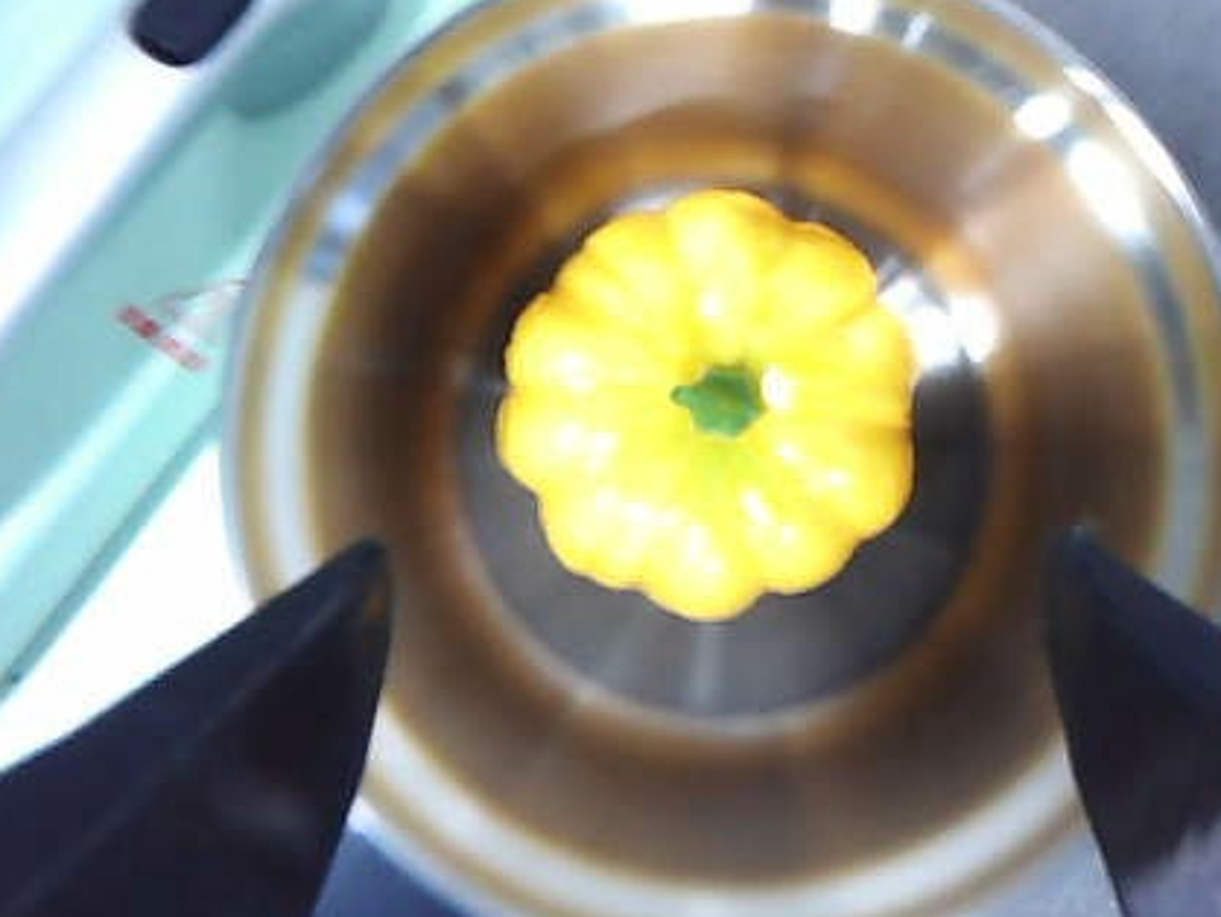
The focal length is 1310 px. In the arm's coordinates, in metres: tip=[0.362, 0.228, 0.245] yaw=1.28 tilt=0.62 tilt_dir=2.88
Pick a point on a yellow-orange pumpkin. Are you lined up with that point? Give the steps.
Yellow-orange pumpkin: at (711, 407)
Going straight down, the gripper lands at: (725, 587)
Offset right in the picture ≈ -0.003 m
Offset up in the picture ≈ 0.031 m
Picture right, in the arm's axes = (cos(yaw), sin(yaw)) = (cos(1.28), sin(1.28)) = (0.287, 0.958)
Picture up, in the arm's axes = (-sin(yaw), cos(yaw)) = (-0.958, 0.287)
Move = offset right × picture right + offset up × picture up = -0.003 × (0.287, 0.958) + 0.031 × (-0.958, 0.287) = (-0.031, 0.006) m
Target = tip + move = (0.362, 0.228) + (-0.031, 0.006) = (0.331, 0.234) m
Length of the move = √((-0.031)² + 0.006²) = 0.032 m
Lined up (within 0.02 m)? 0.032 ≥ 0.02, so no
